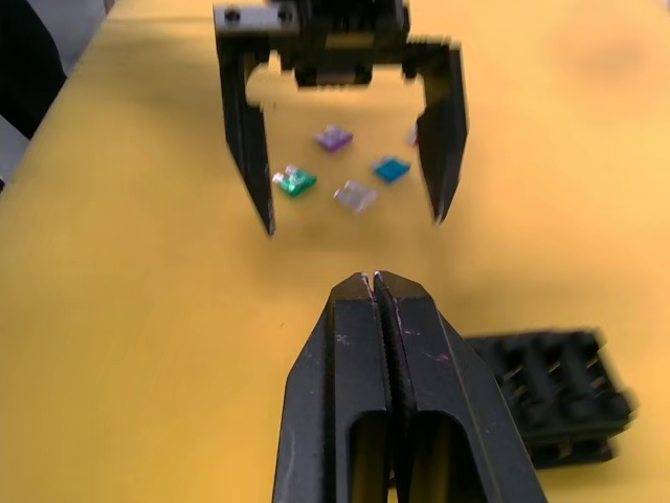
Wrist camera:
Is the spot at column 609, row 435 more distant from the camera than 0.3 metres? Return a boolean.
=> False
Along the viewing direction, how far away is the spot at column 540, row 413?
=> About 12.4 centimetres.
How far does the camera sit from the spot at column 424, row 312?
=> About 7.2 centimetres.
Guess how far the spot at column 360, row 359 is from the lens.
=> About 6.4 centimetres.
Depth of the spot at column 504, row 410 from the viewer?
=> About 6.1 centimetres.
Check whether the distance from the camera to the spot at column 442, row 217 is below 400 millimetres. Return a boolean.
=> True
